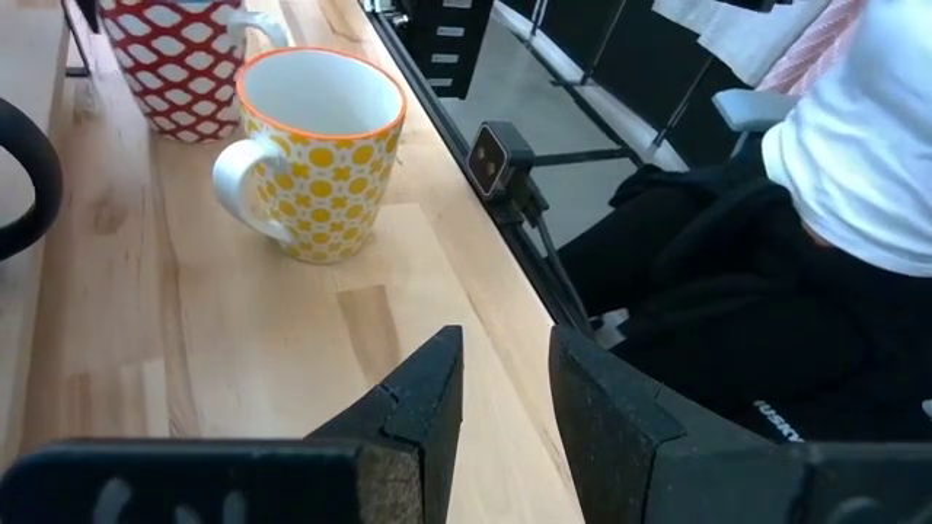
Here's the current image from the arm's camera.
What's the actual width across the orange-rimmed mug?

approximately 76 millimeters

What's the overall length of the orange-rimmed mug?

approximately 117 millimeters

